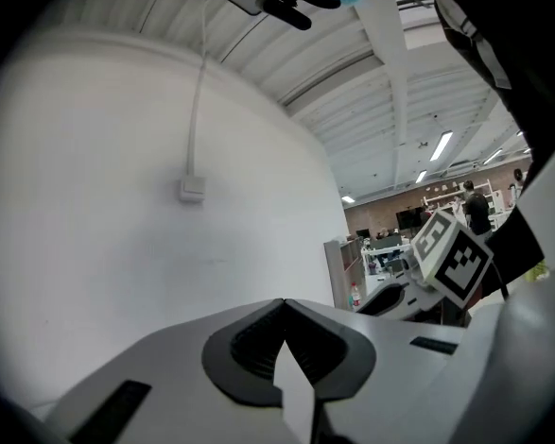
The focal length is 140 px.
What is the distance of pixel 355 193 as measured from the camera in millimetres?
5245

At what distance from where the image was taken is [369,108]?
144.4 centimetres

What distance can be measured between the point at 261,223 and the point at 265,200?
0.139 m

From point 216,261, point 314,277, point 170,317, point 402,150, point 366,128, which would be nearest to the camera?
point 170,317

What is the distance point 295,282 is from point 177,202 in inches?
27.67

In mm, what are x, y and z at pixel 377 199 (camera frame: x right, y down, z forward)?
(4294, -1002, 5316)

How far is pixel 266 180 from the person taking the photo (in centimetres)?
82.3

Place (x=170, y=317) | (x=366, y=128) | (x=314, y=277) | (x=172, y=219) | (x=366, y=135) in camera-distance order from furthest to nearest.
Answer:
(x=366, y=135) > (x=366, y=128) > (x=314, y=277) > (x=172, y=219) > (x=170, y=317)

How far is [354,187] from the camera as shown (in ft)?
15.054

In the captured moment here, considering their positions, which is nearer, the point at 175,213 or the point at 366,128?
the point at 175,213

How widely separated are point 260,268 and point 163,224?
0.428 m

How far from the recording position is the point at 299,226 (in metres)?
0.961

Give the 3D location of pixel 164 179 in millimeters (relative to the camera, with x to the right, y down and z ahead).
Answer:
(-392, -149, 421)

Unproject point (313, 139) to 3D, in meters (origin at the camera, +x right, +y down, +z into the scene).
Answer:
(0.499, -1.188, 1.849)

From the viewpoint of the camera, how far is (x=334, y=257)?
1.099 metres

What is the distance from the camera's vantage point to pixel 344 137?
208.0 cm

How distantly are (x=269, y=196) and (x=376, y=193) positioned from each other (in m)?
6.181

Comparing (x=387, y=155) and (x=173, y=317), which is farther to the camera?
(x=387, y=155)

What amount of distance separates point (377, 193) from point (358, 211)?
1132 millimetres

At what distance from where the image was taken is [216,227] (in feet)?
1.747

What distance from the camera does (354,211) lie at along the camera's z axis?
5.954 m

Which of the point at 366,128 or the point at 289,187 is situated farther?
the point at 366,128

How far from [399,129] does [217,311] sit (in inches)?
123.78
